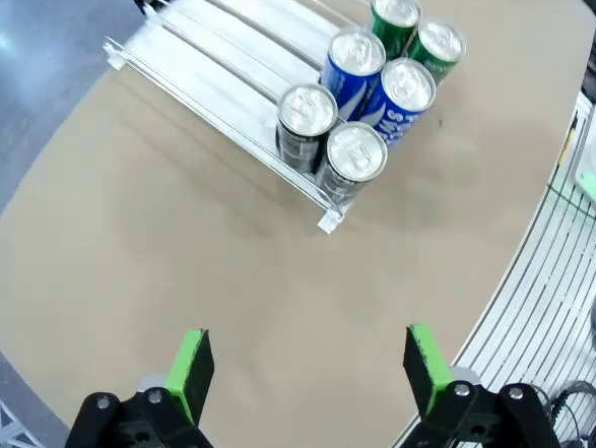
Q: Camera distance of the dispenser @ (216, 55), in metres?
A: 0.436 metres
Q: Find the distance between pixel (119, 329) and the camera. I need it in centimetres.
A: 39.2 centimetres
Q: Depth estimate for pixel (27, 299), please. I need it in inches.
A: 15.2 inches
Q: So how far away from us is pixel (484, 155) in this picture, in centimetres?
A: 44.9 centimetres
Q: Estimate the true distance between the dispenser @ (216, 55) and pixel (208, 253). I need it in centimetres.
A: 25.5 centimetres
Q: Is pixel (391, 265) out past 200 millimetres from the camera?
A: yes
